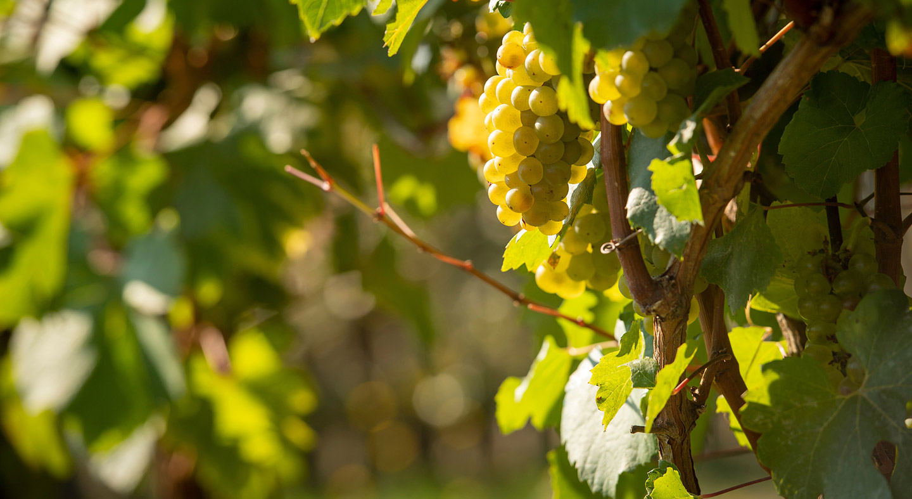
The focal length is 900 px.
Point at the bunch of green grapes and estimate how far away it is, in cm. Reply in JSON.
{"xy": [531, 137], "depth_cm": 58.6}
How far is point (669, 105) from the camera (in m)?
0.53
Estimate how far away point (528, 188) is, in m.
0.59
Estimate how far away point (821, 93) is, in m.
0.61
